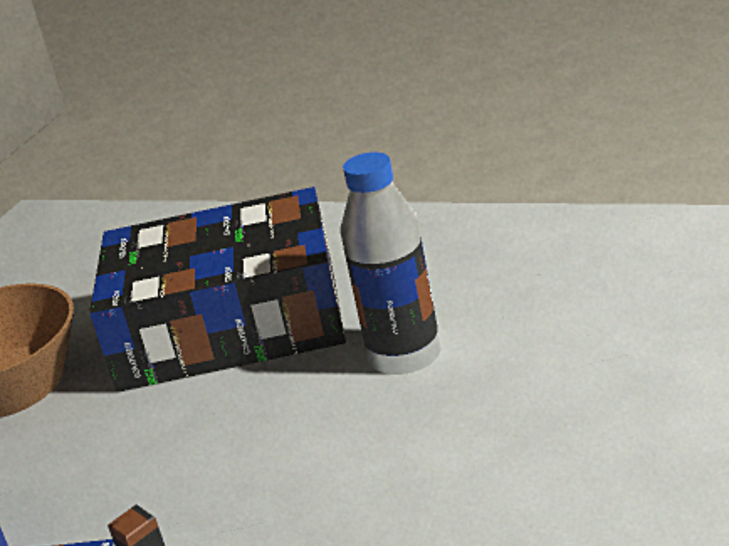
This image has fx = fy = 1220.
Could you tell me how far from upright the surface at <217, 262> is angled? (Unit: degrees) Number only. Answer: 90
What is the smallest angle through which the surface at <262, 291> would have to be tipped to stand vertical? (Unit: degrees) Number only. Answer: 0
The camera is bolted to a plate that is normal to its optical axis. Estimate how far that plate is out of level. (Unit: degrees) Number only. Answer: 60
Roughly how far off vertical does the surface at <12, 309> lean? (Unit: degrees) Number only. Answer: 24
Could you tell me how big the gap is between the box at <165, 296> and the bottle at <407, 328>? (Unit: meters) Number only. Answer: 0.019
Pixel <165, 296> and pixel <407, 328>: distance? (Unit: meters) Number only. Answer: 0.164
